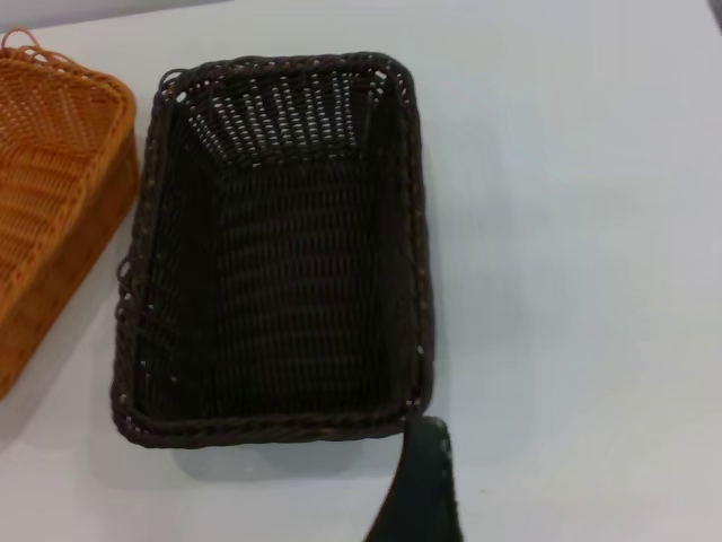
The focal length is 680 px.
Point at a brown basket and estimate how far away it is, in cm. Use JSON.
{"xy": [276, 315], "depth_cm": 53.5}
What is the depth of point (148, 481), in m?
0.492
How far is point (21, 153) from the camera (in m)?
0.652
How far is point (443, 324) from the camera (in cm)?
51.7
